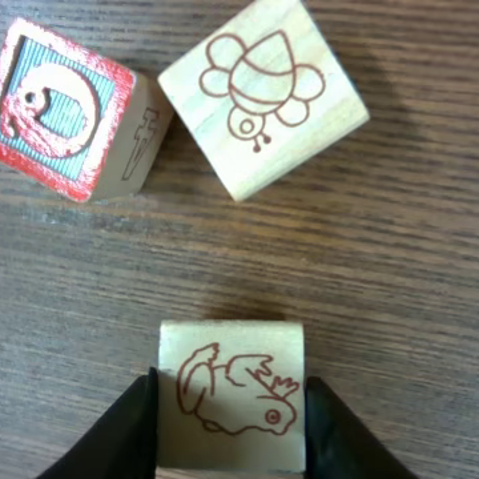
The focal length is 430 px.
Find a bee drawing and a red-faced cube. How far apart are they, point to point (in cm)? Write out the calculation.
Bee drawing: at (262, 92), depth ≈ 8.1 cm
Red-faced cube: at (56, 109), depth ≈ 9.0 cm
Offset across the image ≈ 4.2 cm
Depth offset = 9.0 − 8.1 = 0.9 cm
Total distance = √(offset across the image² + depth offset²) = √(4.2² + 0.9²) = 4.3 cm
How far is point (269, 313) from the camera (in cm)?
12.1
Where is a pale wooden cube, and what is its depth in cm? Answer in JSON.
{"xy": [232, 397], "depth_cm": 9.2}
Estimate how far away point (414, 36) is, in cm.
10.2
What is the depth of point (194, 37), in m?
0.111
